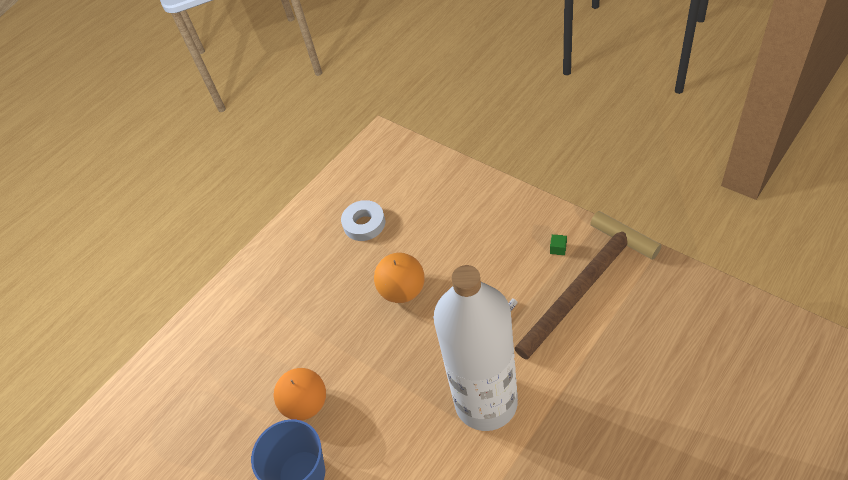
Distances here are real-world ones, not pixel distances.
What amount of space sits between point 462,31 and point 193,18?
115.4cm

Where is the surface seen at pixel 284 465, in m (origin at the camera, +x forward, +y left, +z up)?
(1.000, 0.190, -0.307)

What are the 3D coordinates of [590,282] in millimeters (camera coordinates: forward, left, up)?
(1088, -246, -63)

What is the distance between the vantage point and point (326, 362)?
3.578 feet

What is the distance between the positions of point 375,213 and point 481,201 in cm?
17.9

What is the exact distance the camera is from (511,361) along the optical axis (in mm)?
888

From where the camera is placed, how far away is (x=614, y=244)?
1116 millimetres

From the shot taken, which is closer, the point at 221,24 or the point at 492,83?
the point at 492,83

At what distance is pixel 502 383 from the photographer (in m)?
0.899

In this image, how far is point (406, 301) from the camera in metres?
1.109

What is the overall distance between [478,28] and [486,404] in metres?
2.112

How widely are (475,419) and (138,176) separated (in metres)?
1.956

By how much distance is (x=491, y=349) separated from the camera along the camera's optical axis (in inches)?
32.26

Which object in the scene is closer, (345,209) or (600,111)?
(345,209)

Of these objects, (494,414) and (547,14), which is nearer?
(494,414)

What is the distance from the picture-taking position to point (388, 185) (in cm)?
128.3

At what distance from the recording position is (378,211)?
1226mm

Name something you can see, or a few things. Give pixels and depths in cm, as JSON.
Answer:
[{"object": "block", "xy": [558, 244], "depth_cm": 113.2}]
